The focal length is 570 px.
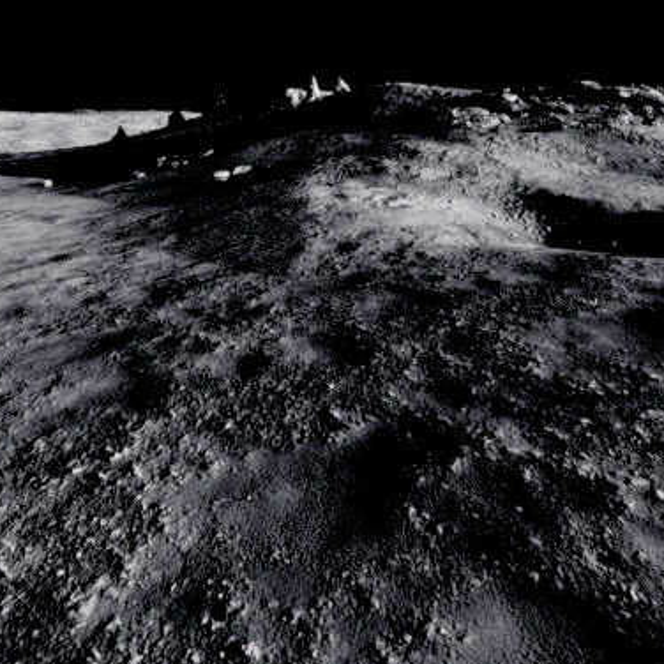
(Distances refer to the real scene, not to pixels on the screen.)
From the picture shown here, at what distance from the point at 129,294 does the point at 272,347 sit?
3747 millimetres

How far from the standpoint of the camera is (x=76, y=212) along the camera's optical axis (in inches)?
749

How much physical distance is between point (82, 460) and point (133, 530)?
3.42ft

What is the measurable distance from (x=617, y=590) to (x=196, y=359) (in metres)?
4.30

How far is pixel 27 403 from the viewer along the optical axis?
4.80 metres

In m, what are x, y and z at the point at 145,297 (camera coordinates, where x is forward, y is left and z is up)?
(8.55, 2.92, 0.52)

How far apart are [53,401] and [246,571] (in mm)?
3008

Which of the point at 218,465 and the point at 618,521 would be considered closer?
the point at 618,521

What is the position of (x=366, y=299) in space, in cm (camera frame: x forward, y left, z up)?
(795, -42, 41)

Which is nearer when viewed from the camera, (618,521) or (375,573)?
(375,573)

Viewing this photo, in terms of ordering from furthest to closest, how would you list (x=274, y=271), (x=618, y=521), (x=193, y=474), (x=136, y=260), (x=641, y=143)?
(x=641, y=143), (x=136, y=260), (x=274, y=271), (x=193, y=474), (x=618, y=521)

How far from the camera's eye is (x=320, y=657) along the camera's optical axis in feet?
7.45

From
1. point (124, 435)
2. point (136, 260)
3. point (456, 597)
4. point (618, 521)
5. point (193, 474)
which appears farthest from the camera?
point (136, 260)

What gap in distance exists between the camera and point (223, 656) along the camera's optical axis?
226 centimetres

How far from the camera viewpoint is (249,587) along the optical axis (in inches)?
105

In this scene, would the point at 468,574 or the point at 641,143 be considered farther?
the point at 641,143

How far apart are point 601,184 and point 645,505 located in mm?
21440

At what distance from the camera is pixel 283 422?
173 inches

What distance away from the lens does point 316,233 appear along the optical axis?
1240 cm

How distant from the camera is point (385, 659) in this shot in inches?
89.4

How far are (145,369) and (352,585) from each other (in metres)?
3.63

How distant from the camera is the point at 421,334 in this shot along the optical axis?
6367mm

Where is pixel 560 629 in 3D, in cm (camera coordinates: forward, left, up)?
(244, -96, -128)
